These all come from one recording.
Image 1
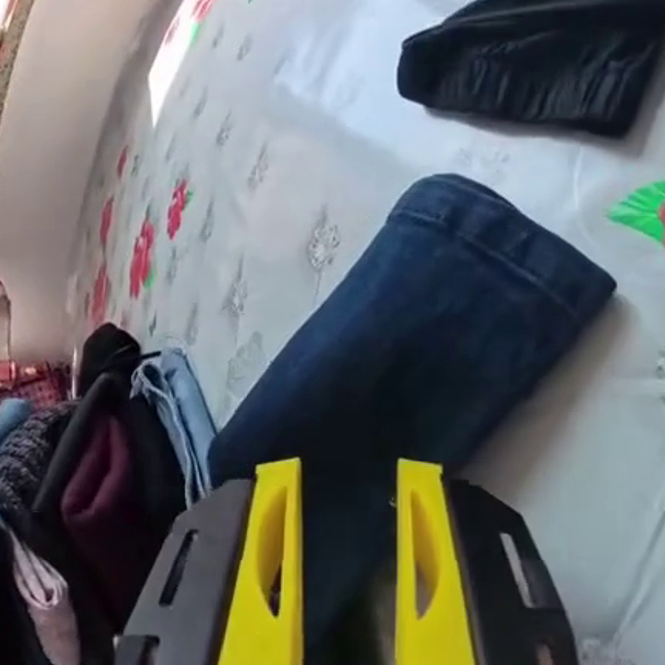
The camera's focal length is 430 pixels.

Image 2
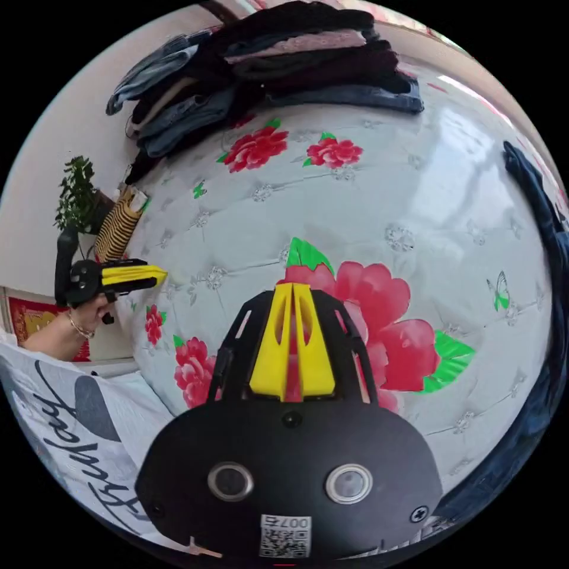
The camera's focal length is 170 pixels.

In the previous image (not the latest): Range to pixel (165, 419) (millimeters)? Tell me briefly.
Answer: Around 478 millimeters.
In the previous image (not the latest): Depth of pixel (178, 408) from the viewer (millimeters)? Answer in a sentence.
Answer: It's 473 millimeters away.
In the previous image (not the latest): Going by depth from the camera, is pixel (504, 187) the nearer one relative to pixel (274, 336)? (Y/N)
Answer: Y
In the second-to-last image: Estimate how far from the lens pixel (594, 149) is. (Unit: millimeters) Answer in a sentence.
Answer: I'd say 203 millimeters.
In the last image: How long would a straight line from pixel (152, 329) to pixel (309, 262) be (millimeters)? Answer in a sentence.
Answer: I'd say 290 millimeters.
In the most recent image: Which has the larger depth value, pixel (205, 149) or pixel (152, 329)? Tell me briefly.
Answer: Looks like pixel (205, 149).
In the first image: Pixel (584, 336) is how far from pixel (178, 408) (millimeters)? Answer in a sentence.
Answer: The distance is about 415 millimeters.
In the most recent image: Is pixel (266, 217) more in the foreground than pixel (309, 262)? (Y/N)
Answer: N
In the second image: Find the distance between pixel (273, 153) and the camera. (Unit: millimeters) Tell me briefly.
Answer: Roughly 201 millimeters.
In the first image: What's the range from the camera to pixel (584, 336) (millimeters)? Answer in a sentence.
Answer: I'd estimate 198 millimeters.
